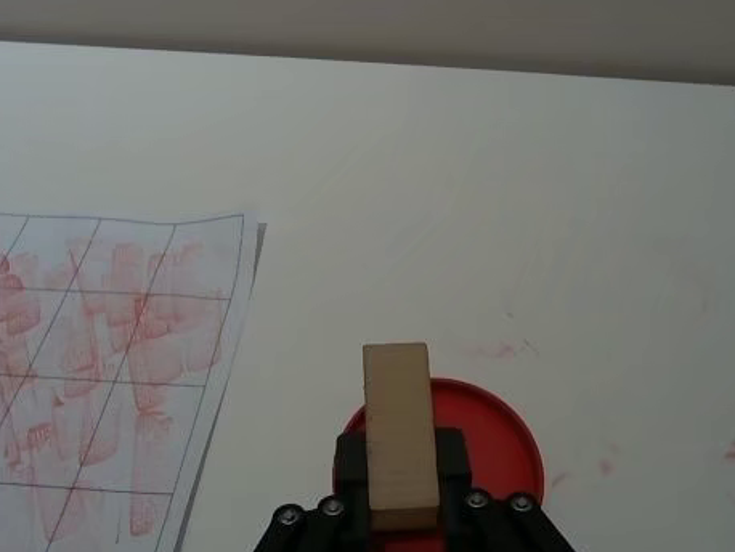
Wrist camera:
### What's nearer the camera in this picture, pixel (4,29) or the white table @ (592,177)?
white table @ (592,177)

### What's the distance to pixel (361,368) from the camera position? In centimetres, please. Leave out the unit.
23.1

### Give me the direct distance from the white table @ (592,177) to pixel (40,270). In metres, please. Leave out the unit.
0.238

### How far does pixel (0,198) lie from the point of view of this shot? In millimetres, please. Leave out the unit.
283

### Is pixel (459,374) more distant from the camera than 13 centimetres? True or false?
true

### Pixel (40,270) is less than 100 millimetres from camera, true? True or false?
false

